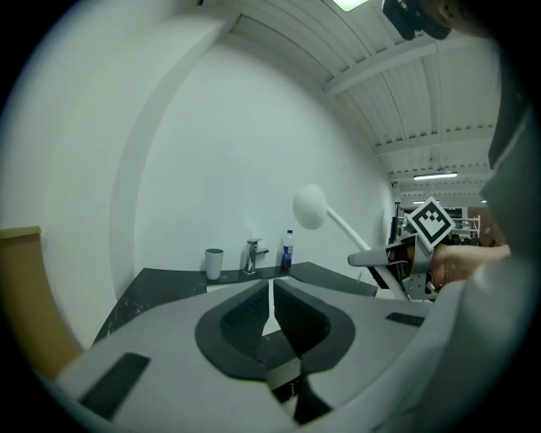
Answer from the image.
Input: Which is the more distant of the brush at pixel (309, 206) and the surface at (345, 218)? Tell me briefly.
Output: The surface at (345, 218), I'd say.
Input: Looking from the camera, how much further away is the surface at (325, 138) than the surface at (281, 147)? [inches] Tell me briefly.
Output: That's about 12.2 in.
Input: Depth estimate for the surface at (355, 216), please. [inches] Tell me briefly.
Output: Maybe 63.2 in.
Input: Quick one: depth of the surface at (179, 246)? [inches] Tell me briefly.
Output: 22.1 in, roughly.
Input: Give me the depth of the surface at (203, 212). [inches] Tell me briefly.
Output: 24.4 in from the camera.
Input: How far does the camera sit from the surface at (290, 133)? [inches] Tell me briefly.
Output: Estimated at 36.3 in.
